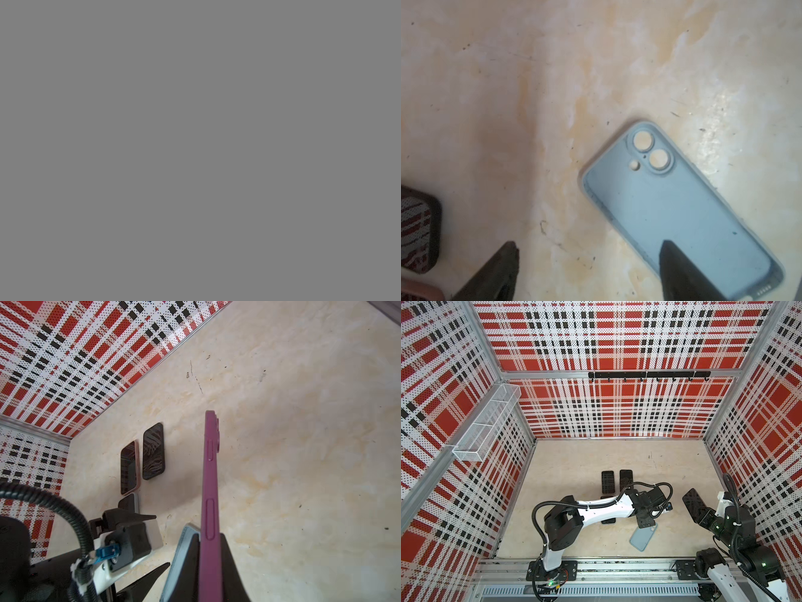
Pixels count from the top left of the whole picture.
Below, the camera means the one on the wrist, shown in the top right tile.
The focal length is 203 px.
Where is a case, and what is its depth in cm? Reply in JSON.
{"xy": [679, 209], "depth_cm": 15.5}
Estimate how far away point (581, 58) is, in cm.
15.6
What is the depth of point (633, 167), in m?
0.16
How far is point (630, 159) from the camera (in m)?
0.16
